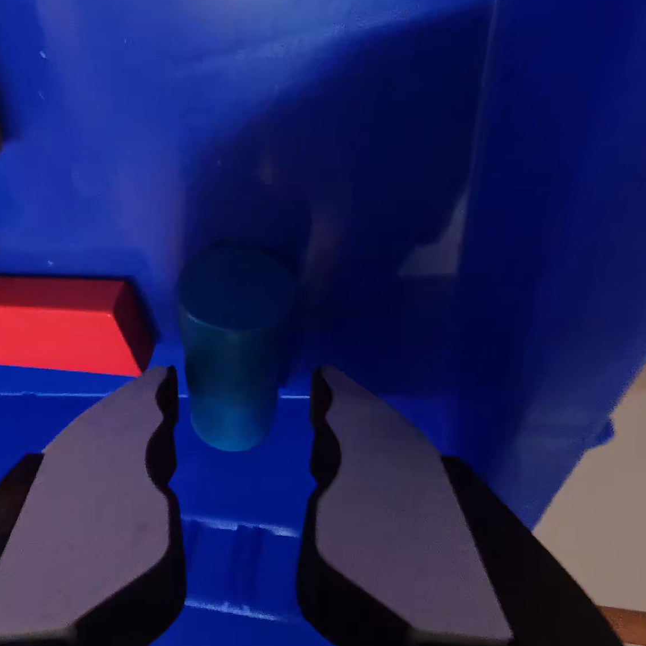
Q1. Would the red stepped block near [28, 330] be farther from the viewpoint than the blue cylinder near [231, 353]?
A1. Yep.

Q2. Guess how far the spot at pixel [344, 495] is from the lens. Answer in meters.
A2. About 0.080 m from the camera.

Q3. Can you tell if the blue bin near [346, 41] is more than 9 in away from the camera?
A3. Nope.

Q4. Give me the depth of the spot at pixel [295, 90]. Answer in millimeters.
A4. 97 mm or so.

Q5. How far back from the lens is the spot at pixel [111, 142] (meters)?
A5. The depth is 0.105 m.

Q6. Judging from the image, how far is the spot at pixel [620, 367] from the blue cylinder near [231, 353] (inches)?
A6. That's roughly 2.9 in.

